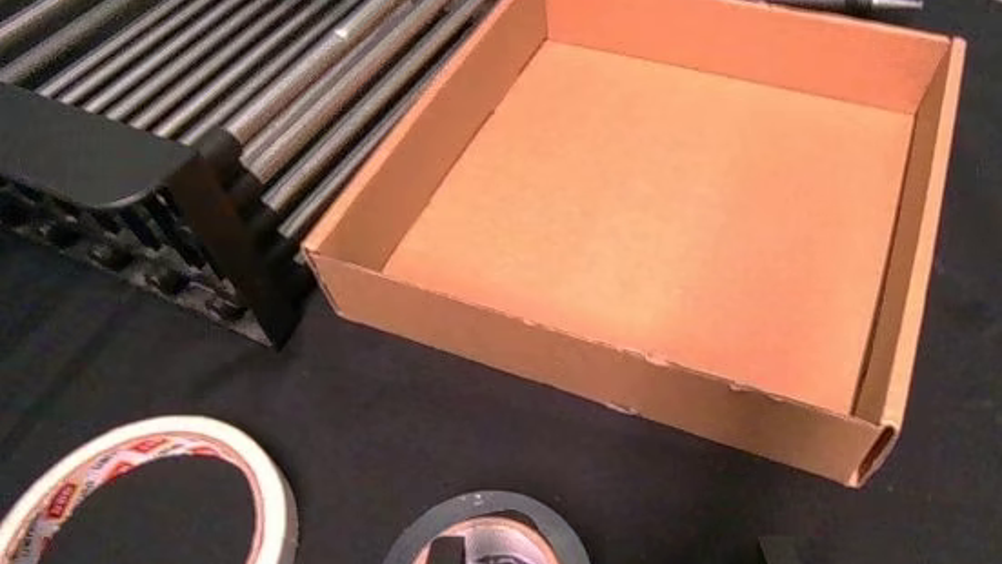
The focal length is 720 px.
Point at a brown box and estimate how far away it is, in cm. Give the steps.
Position in the image: (601, 373)
Endpoints: (367, 163), (932, 268)
Apparent size = sqrt((932 - 367)^2 + (268 - 163)^2) = 575 px
Actual size ≈ 20.2 cm
Depth = focal length * actual size / apparent size = 720 * 20.2 / 575 = 25.3 cm
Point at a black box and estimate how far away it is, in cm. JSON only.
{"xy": [73, 151], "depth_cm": 20.6}
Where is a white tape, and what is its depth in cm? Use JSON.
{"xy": [257, 499], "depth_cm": 22.3}
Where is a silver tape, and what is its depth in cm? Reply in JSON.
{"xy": [548, 553], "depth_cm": 20.6}
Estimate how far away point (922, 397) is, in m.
0.246
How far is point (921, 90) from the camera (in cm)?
32.0
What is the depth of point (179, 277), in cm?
28.2
